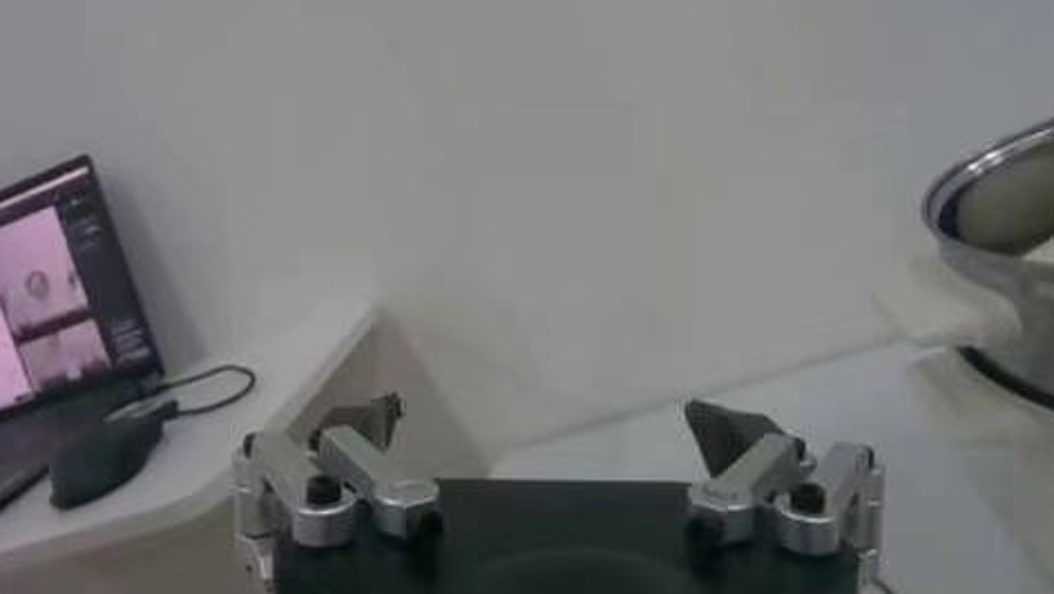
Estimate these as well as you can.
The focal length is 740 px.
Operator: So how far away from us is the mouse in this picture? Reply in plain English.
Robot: It's about 20.6 in away.
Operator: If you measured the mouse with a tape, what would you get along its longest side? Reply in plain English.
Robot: close to 3.8 in
